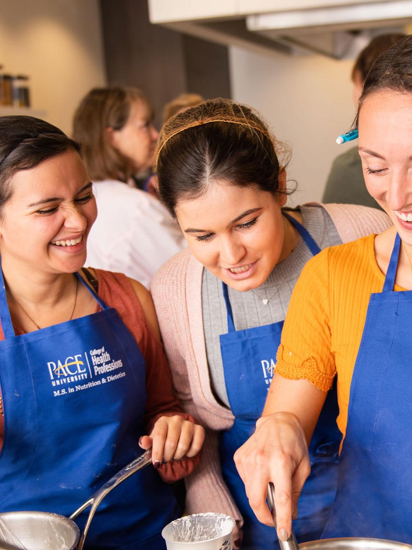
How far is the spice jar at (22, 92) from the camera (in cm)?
401.6
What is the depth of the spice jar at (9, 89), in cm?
395.5
